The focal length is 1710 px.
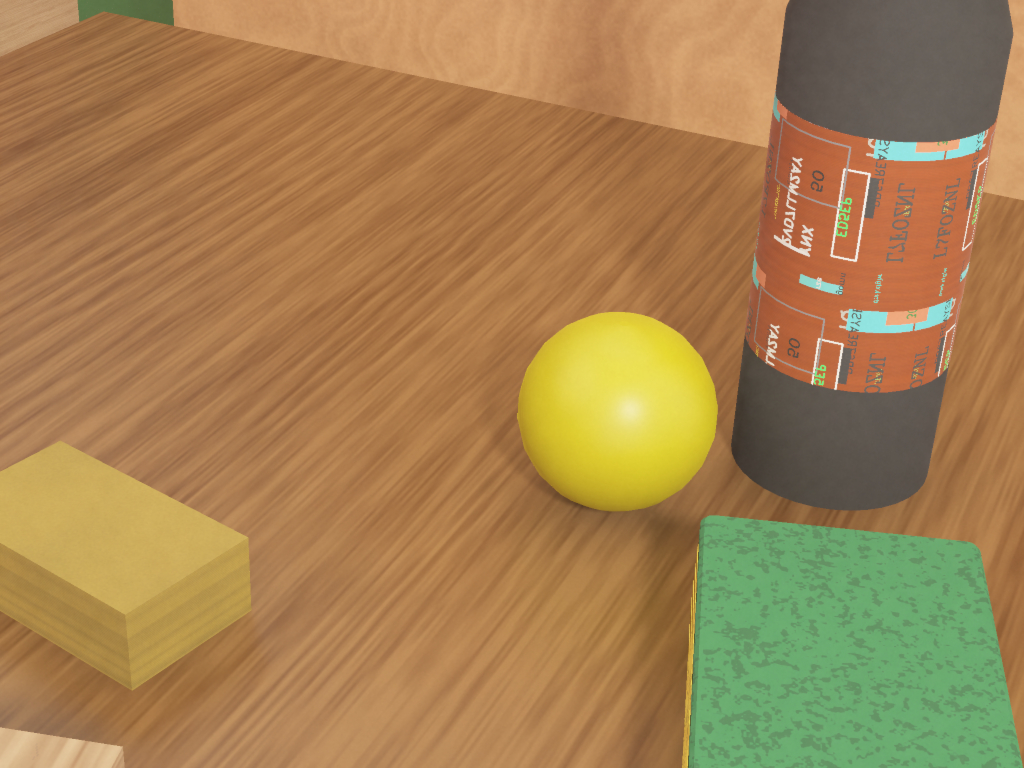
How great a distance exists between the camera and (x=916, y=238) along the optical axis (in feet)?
1.500

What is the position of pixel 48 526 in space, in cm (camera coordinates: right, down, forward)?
(-11.8, 3.6, 43.7)

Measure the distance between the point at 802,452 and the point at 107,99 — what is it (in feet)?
1.313

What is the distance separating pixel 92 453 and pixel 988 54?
0.278 meters

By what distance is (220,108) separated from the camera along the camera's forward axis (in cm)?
75.5

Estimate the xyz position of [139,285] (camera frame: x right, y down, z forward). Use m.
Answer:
(-0.132, -0.035, 0.605)

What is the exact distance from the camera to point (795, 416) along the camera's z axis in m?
0.491

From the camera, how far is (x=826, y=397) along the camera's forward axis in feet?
1.585

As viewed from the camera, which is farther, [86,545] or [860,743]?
[86,545]

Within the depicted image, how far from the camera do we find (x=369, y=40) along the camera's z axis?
89.3cm

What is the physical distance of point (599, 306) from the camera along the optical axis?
606 mm

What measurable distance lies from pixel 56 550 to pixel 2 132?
0.343 m

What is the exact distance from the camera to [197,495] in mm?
493

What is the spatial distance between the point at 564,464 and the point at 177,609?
0.113 metres

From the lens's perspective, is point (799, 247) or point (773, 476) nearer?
point (799, 247)

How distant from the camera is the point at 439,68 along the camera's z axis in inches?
34.76
